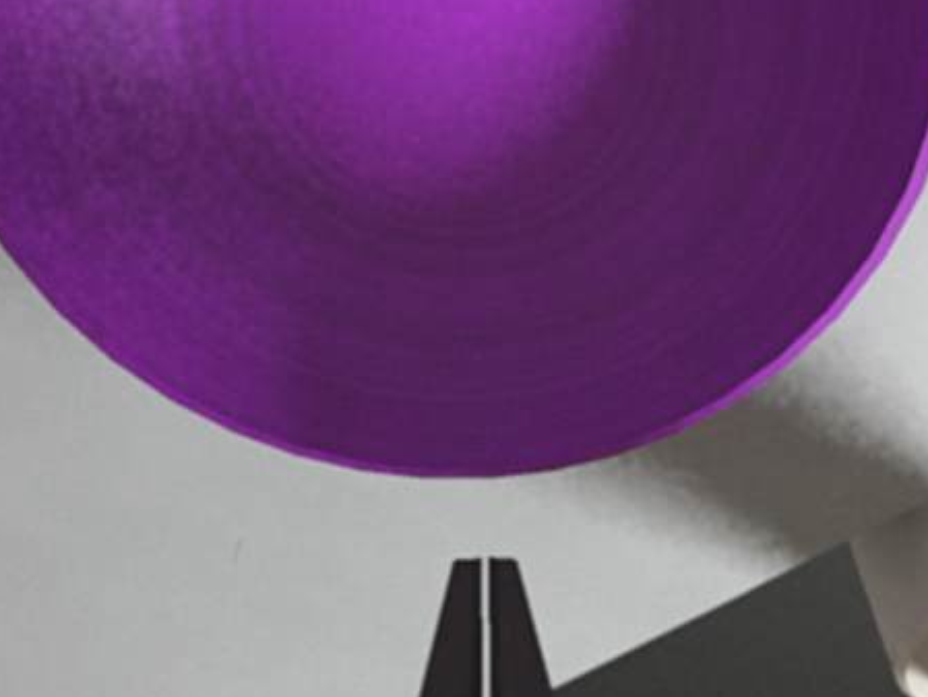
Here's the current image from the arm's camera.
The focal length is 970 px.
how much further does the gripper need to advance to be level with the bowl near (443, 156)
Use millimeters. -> about 111mm
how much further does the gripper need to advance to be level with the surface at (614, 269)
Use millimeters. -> about 101mm
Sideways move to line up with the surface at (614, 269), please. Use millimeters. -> 30mm to the right
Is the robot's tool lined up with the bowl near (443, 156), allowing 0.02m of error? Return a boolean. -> true
